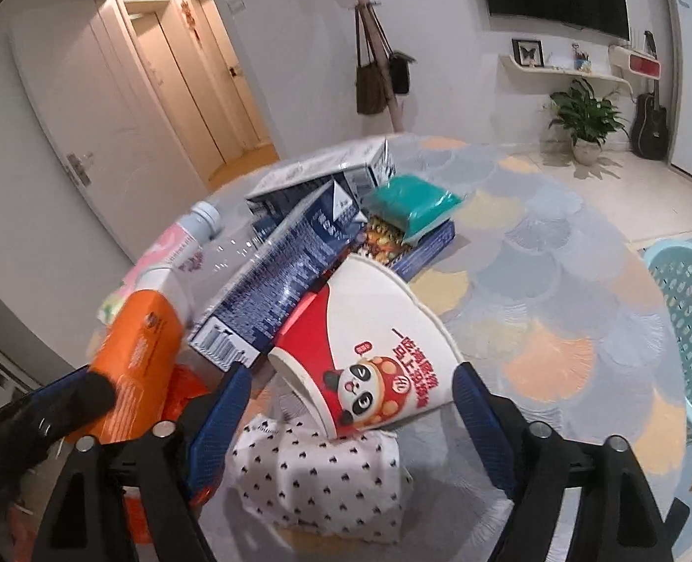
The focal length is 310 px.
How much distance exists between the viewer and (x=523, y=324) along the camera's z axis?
151mm

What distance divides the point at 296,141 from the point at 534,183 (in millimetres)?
1647

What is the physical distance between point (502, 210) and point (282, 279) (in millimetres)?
174

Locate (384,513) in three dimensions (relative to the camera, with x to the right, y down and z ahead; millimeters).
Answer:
(15, 99, 101)

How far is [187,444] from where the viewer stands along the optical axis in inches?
2.66

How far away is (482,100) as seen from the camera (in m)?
1.37

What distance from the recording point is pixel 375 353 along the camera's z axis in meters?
0.12

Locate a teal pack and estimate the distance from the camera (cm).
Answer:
[414,202], 18.1 cm

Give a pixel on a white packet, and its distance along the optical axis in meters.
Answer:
(320, 484), 0.112 meters

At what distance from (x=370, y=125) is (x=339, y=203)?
158.4 centimetres

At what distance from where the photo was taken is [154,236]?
1.52m

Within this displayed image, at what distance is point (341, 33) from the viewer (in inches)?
45.49

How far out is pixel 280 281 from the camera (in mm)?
168

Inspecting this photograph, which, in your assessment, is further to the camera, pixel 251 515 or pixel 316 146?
pixel 316 146

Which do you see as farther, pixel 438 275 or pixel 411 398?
pixel 438 275

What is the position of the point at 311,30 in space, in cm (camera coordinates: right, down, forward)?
(-18.2, -126.6, 114.8)

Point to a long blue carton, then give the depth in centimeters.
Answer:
(281,281), 16.8 centimeters

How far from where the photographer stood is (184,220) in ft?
0.91

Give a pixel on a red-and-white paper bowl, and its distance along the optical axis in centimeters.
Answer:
(380, 345), 12.3 centimeters

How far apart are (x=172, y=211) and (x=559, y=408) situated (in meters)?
2.09

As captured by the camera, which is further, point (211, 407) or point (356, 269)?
point (356, 269)
